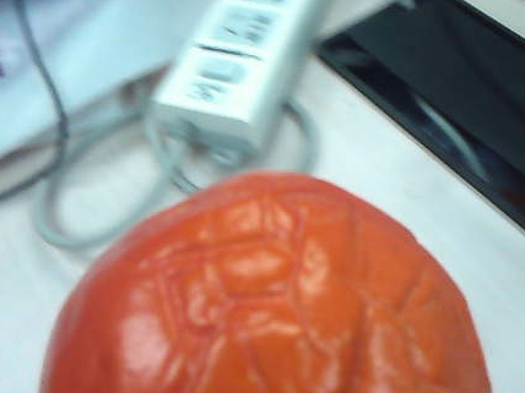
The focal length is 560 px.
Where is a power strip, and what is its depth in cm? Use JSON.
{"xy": [222, 96], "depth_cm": 29.5}
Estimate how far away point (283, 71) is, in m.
0.326
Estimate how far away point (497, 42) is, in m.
0.363
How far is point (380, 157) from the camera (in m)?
0.321
